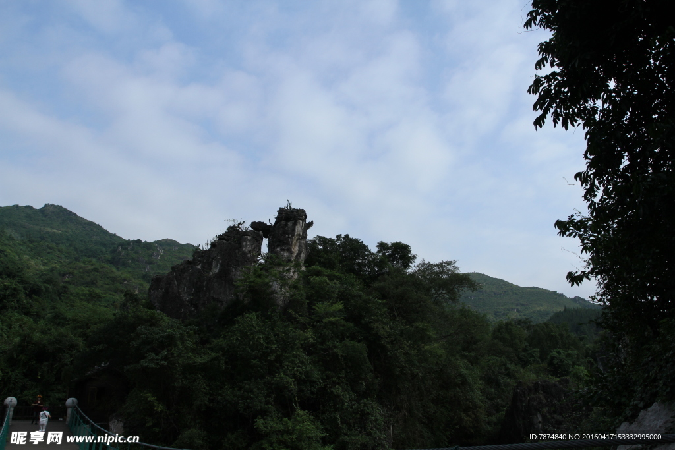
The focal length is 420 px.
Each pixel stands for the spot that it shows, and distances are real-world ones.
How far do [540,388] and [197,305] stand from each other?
18756mm

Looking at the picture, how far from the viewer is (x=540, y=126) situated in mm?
6820

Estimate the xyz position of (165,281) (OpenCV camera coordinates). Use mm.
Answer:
(-8381, 2756, 20547)

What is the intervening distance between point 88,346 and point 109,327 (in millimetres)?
1157

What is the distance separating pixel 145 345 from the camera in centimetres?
1464

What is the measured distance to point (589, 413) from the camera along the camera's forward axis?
13148mm

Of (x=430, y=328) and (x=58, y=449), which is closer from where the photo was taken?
(x=58, y=449)

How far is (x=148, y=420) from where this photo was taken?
14.2 m

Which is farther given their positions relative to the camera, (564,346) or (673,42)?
(564,346)

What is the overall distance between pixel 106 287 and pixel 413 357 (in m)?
34.8

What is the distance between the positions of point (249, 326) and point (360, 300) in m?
5.76

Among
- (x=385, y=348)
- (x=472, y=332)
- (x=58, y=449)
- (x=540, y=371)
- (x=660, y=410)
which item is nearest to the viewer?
(x=660, y=410)

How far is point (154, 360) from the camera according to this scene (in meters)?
14.1

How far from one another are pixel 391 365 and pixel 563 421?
9018 millimetres

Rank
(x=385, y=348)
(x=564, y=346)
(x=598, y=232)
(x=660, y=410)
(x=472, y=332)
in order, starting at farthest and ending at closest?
1. (x=564, y=346)
2. (x=472, y=332)
3. (x=385, y=348)
4. (x=598, y=232)
5. (x=660, y=410)

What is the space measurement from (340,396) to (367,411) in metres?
1.23

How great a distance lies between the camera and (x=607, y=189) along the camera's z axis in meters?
6.43

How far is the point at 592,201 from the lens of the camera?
6.73 meters

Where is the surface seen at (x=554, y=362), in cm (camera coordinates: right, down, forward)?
(1953, 1239, 3800)

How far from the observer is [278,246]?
2366 cm

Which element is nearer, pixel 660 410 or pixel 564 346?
pixel 660 410

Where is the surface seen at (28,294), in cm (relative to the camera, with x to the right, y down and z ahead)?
(-2208, 499, 3016)

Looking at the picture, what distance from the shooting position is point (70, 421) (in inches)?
581
